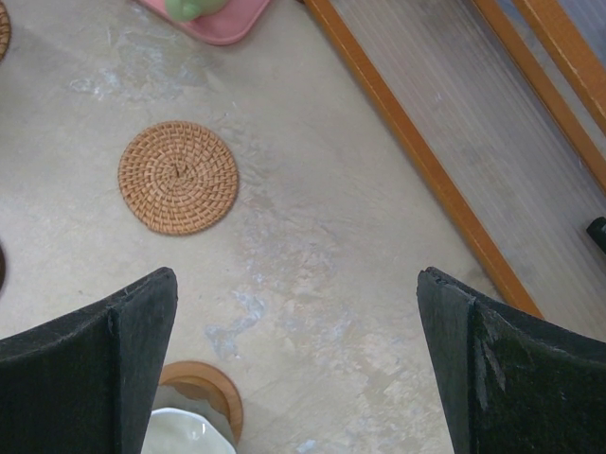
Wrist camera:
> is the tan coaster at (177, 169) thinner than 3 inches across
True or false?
false
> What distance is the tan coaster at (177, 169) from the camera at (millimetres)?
Roughly 347 millimetres.
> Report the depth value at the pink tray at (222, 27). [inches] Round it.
Approximately 15 inches.
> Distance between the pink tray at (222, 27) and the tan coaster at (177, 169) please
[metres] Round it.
Just about 0.14 metres.
